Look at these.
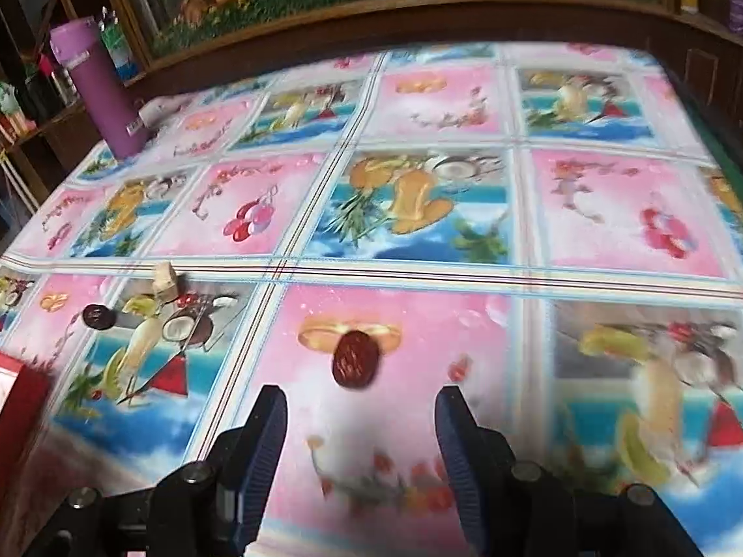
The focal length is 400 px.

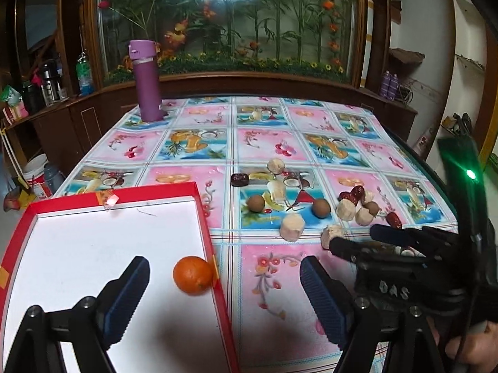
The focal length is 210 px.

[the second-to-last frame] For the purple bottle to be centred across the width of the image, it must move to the right.
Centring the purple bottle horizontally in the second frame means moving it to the right.
